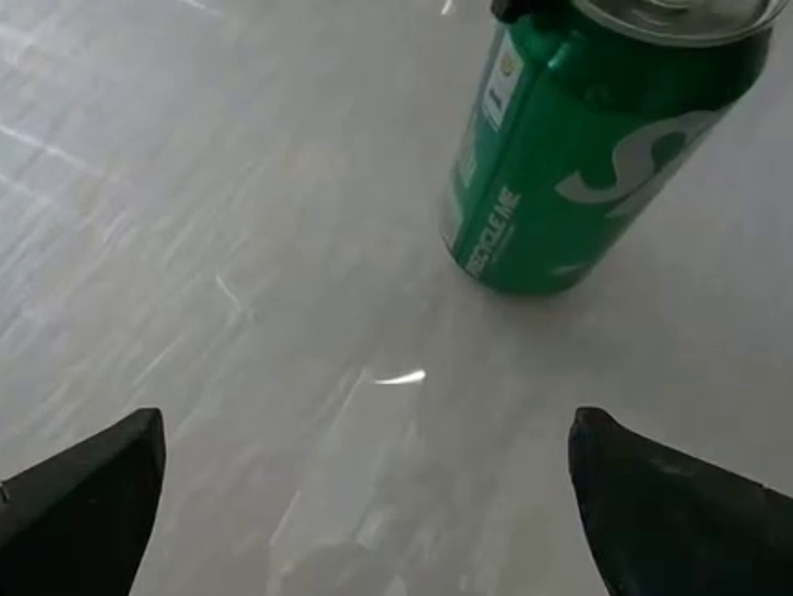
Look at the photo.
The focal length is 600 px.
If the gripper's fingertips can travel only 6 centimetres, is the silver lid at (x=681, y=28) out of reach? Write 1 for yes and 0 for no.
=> 1
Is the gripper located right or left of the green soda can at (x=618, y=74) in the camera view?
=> left
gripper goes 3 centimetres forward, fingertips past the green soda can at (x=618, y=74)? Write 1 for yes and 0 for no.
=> 0
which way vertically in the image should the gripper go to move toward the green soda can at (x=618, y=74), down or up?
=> up
